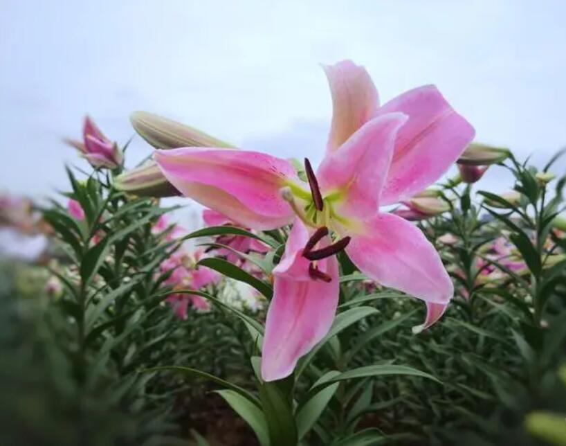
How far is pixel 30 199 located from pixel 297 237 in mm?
161

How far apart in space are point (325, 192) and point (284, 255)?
2.2 inches

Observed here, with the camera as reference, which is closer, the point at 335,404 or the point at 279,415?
the point at 279,415

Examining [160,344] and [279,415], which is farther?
[160,344]

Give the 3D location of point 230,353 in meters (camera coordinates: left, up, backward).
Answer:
(0.12, -0.29, -1.40)

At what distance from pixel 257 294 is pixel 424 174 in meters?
1.05

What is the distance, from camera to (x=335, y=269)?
0.41 meters

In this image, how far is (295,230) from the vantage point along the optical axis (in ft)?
1.33

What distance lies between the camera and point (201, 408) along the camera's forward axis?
1295mm

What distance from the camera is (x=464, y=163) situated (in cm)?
62

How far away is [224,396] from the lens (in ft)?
1.64

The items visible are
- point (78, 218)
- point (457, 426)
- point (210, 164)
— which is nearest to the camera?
point (210, 164)

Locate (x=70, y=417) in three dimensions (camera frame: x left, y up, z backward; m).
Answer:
(0.07, -0.07, -0.22)

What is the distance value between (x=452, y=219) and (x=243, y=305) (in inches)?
26.4

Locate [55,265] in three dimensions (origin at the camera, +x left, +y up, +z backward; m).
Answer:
(0.17, -0.03, -0.48)

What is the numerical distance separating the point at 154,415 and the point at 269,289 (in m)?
0.21

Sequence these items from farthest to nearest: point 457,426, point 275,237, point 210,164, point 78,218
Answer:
point 78,218 → point 457,426 → point 275,237 → point 210,164

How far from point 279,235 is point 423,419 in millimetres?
629

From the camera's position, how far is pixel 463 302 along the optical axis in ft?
3.43

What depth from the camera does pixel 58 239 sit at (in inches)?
32.4

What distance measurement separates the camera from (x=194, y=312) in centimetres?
145

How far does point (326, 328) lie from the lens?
392mm

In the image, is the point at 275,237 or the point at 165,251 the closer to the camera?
the point at 275,237
